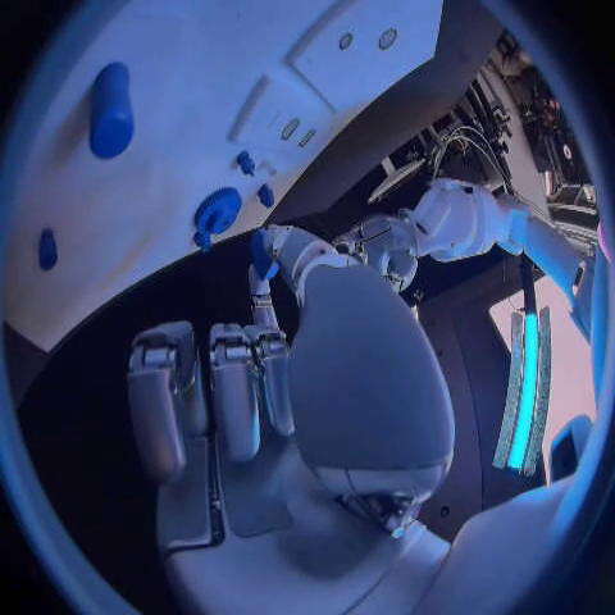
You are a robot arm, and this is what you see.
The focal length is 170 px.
Judging from the image, how far is the point at <218, 136> from the point at <192, 140> in centimeters?

2.3 cm.

Estimate how far from the lens the point at <194, 182> is. Measure in centimeters.

12.7 cm.

Of the point at <150, 255> and the point at <441, 350>, which sits deeper in the scene?

The point at <441, 350>.

Quick check: how far is the point at <194, 182> from the point at <431, 162> in centimeters?

174.9 cm.

